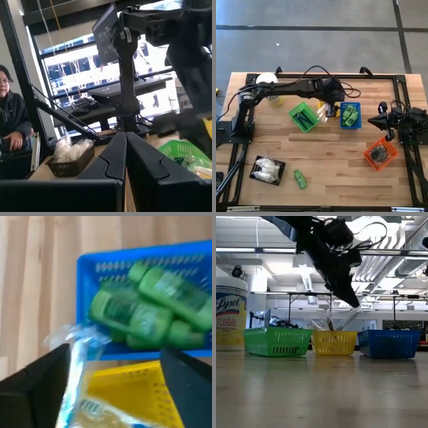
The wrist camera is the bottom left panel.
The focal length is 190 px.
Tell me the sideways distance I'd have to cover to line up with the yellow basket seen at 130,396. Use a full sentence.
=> To be in line with the yellow basket seen at 130,396, the fingertips should slide 0.023 m to the right.
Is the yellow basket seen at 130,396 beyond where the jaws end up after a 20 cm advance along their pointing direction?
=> nope
